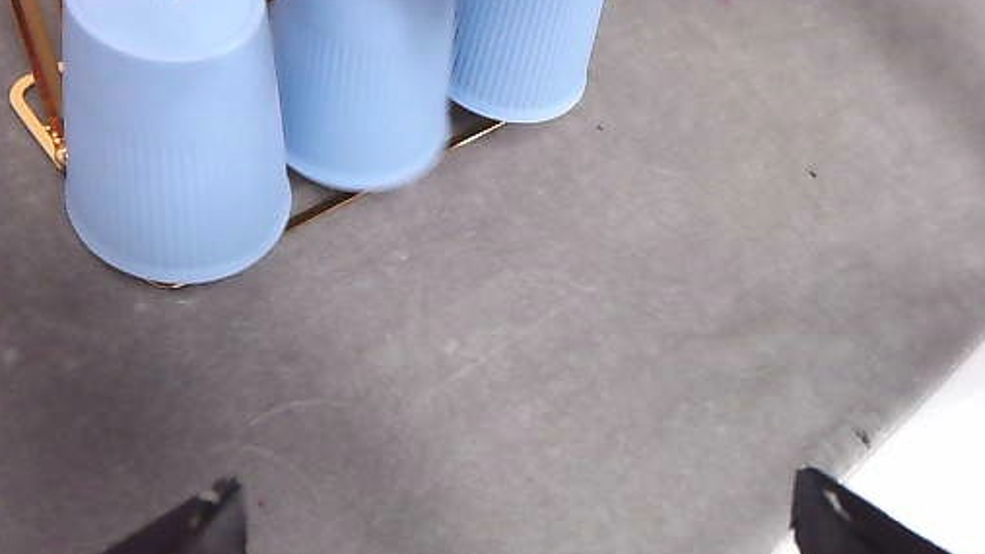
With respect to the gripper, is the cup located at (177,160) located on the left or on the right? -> Left
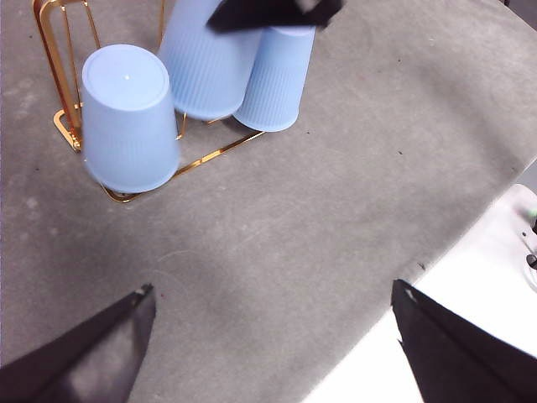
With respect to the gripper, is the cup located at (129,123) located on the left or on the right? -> Left
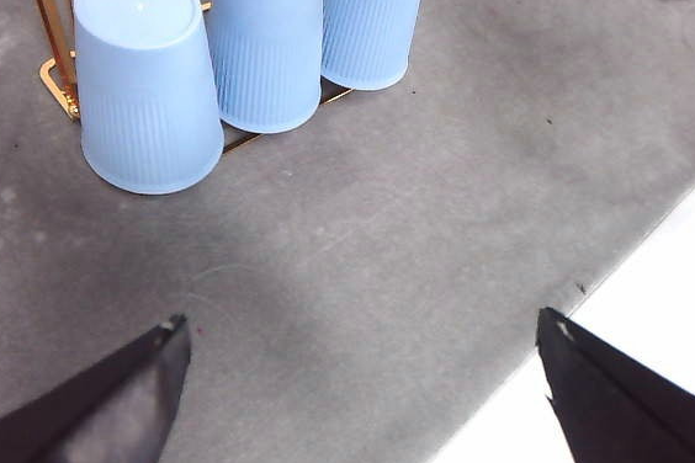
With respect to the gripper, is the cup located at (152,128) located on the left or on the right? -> Left
